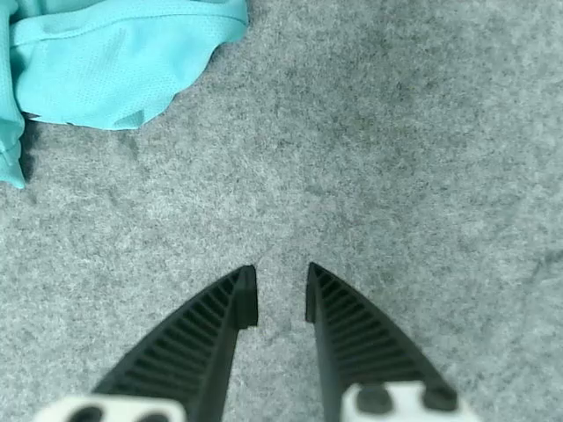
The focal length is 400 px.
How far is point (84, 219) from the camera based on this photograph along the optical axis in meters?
0.206

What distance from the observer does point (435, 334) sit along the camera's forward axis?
22.5cm

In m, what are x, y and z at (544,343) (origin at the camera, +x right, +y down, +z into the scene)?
(0.152, 0.075, 0.228)

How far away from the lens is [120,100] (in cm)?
17.4

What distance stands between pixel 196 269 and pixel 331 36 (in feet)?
0.447

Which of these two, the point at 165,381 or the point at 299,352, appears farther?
the point at 299,352

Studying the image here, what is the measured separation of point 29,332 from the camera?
21.7cm

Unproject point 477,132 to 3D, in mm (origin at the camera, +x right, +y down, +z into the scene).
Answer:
(101, -41, 204)

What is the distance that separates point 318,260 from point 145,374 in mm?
139

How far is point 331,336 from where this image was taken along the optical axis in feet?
0.320

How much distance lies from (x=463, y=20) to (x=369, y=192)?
9.4 centimetres

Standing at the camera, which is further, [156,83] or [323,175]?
[323,175]

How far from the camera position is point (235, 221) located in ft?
0.685

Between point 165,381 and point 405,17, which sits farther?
point 405,17

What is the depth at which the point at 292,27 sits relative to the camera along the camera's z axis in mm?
192

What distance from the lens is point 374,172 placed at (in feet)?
0.677

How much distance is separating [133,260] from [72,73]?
96 millimetres

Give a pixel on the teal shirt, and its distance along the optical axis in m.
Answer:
(114, 61), 0.163 m
